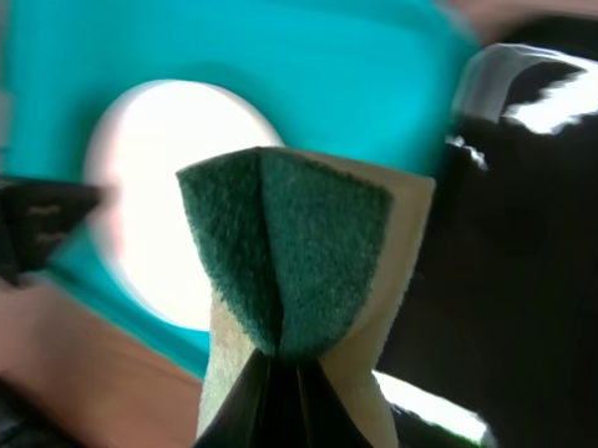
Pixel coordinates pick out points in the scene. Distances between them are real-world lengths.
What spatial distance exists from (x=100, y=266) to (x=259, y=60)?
0.830 ft

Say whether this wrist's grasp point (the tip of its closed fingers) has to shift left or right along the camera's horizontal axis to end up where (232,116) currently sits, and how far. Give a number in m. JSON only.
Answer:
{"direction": "left", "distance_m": 0.045}

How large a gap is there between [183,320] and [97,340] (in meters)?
0.128

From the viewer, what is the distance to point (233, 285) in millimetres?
87

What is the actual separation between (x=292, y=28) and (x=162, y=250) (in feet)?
0.678

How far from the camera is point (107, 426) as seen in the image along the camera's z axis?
1.393 feet

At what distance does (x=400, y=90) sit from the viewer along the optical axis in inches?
9.50

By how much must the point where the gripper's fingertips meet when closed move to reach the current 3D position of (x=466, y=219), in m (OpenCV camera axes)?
(0.101, -0.037, 0.142)

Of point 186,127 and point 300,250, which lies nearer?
point 300,250

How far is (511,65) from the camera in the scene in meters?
0.215

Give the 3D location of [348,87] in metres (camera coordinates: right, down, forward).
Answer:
(0.031, -0.086, 0.254)

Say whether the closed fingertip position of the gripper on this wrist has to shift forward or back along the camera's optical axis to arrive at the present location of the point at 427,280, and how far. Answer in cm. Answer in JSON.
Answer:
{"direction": "forward", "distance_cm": 15.7}

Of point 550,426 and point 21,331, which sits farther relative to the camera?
point 21,331

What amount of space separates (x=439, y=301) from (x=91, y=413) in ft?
1.308

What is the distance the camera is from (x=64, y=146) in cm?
38.3

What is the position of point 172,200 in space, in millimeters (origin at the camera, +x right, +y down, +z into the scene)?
(-105, -19, 331)

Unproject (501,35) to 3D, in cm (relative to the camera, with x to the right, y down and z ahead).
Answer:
(10.6, -9.9, 21.5)

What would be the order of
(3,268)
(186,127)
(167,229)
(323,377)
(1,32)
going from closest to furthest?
(323,377)
(3,268)
(186,127)
(167,229)
(1,32)

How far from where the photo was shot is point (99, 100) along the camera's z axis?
0.352 metres

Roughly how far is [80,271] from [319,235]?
0.393 m

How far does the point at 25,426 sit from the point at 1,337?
0.115 metres

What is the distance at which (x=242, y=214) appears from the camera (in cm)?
8.6

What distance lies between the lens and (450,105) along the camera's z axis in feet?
0.757

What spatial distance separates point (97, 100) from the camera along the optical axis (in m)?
0.353

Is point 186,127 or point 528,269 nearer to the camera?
point 528,269

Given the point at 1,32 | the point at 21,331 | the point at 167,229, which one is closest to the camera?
the point at 167,229

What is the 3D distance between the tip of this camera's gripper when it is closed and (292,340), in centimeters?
1.5
